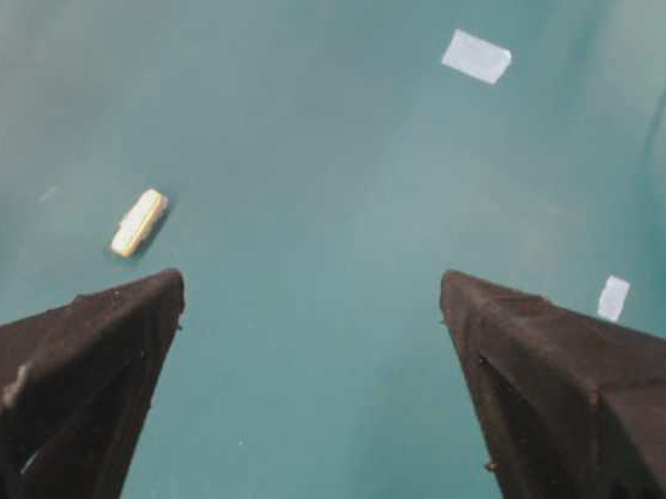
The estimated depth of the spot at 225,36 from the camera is 31 centimetres.
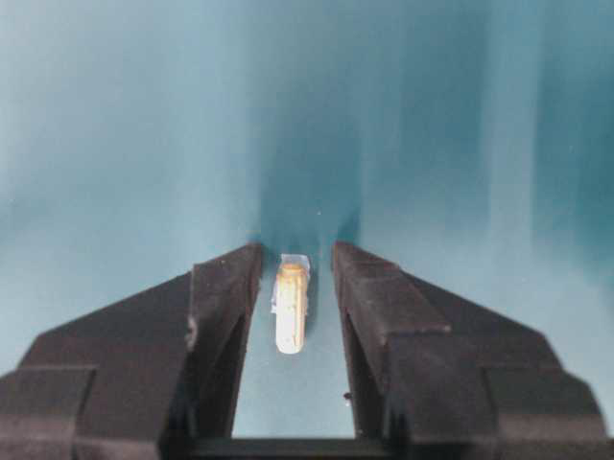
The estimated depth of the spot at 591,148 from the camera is 17 centimetres.
